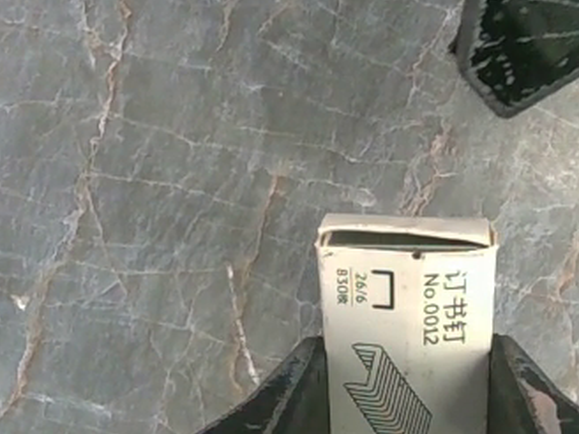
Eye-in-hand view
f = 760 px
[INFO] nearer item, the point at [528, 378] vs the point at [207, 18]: the point at [528, 378]
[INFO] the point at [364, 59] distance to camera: 21 cm
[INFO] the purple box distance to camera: not in view
